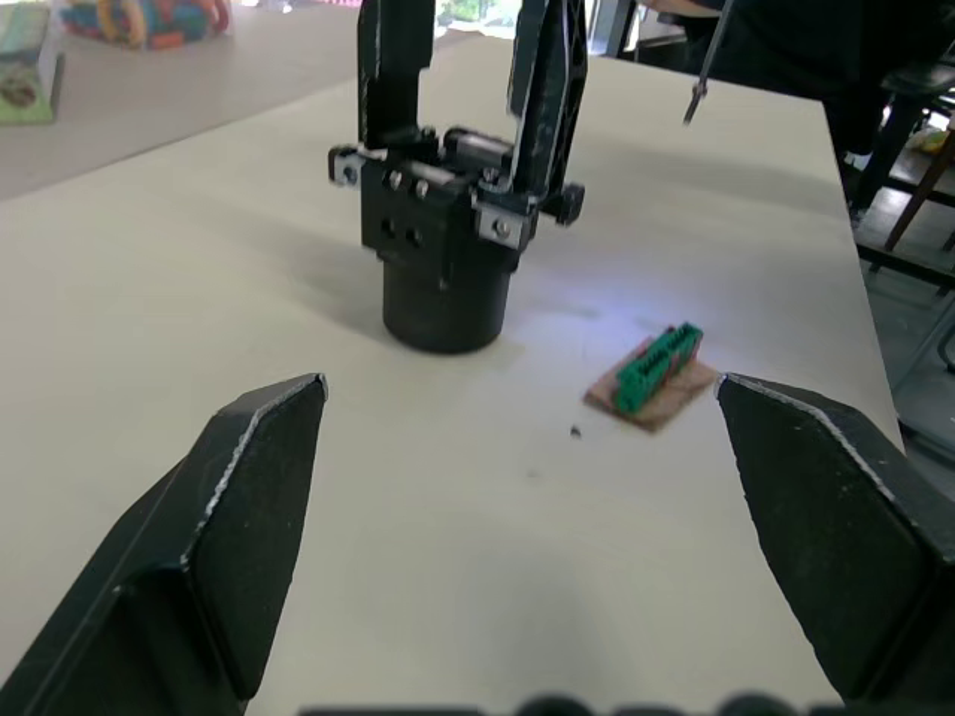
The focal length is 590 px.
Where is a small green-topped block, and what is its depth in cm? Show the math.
Position in the image: (675, 349)
Opposite edges: (643, 352), (667, 378)
Size in pixels = √((667 - 643)² + (378 - 352)²) = 35 px
True size ≈ 1.2 cm
Distance = focal length · true size / size in pixels = 590 · 1.2 / 35 = 20.2 cm
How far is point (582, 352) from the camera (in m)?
0.220
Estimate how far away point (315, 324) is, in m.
0.215
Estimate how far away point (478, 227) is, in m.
0.180
